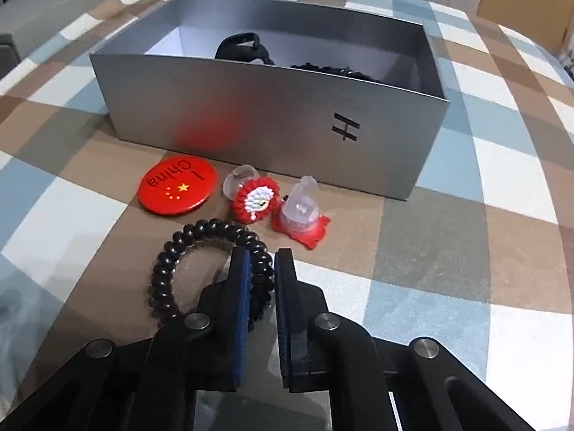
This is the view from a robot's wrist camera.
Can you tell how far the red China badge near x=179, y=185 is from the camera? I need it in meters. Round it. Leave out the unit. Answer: 0.16
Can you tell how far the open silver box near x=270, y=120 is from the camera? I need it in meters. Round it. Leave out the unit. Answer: 0.15
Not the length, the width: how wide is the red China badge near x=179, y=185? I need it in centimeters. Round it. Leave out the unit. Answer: 4
